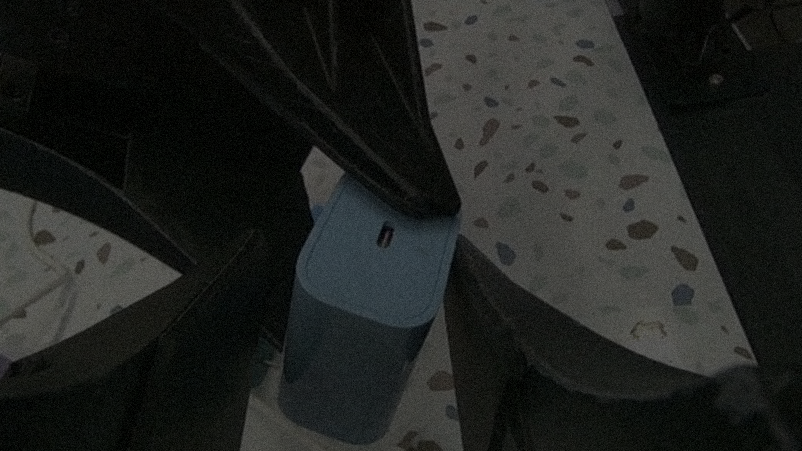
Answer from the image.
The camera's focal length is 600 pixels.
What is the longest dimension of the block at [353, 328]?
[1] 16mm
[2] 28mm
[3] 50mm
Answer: 3
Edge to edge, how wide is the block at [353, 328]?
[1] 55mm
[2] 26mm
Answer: 2
